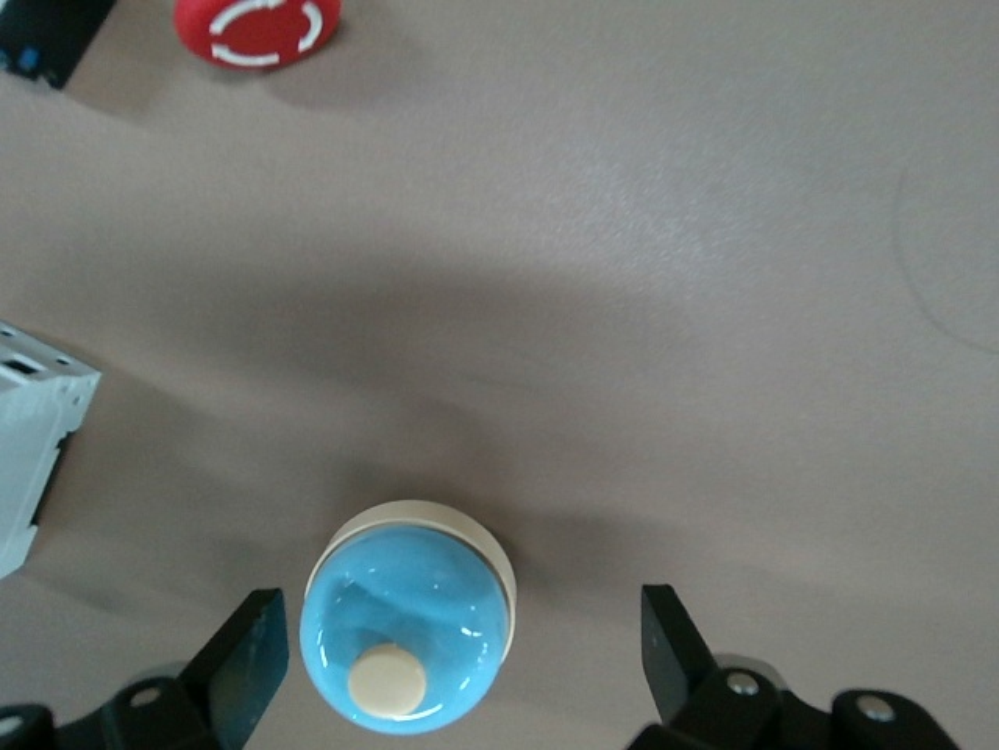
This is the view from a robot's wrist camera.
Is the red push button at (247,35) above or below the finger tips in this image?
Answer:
The red push button at (247,35) appears above the finger tips in the image.
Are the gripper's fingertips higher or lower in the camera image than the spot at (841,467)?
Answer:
The gripper's fingertips are lower in the camera image.
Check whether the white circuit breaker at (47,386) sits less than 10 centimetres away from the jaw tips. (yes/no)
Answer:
no
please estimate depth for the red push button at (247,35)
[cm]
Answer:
Close to 14.2 centimetres.
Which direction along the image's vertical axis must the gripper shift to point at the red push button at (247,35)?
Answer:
Up from the camera's view.
